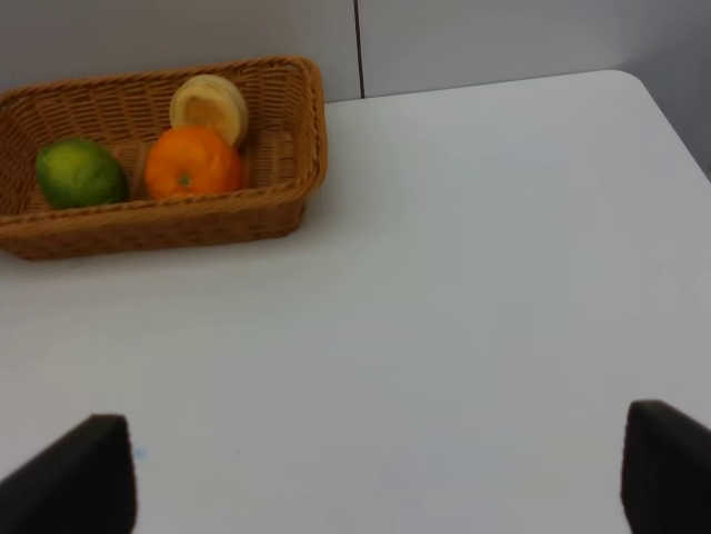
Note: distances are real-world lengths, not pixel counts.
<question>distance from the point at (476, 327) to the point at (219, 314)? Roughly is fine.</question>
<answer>18 centimetres</answer>
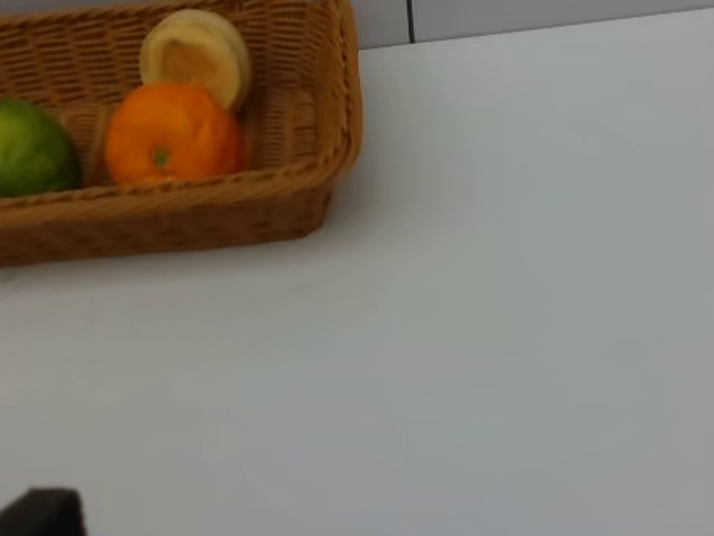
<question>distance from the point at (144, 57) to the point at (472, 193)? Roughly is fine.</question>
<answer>21 centimetres</answer>
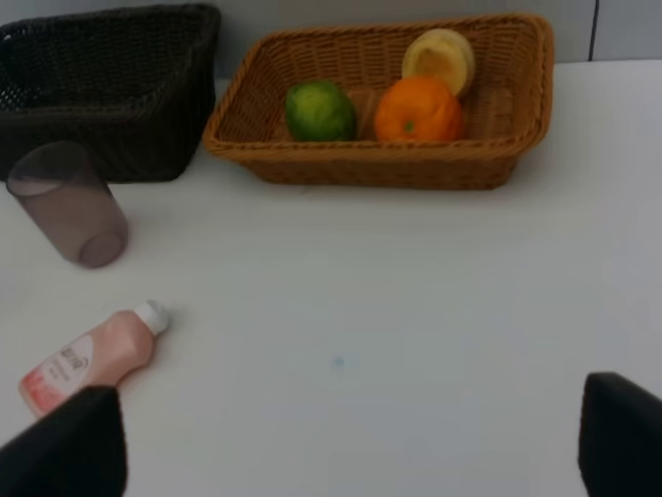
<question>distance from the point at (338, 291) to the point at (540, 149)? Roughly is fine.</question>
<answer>22 centimetres</answer>
